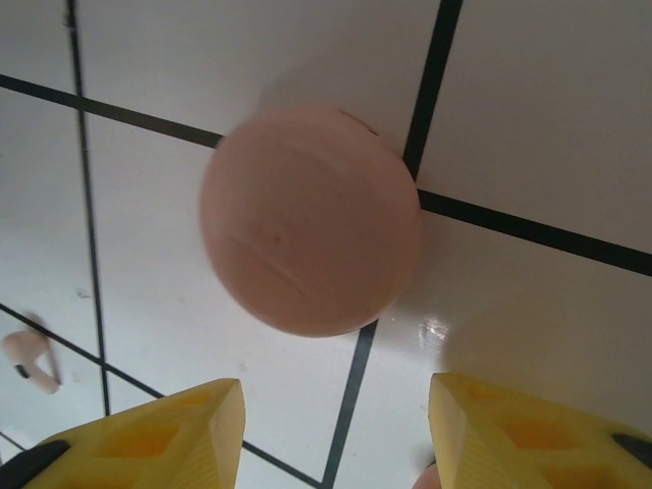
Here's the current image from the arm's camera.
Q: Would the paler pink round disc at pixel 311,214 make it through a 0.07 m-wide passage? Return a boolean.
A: true
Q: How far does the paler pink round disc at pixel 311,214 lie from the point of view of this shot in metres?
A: 0.075 m
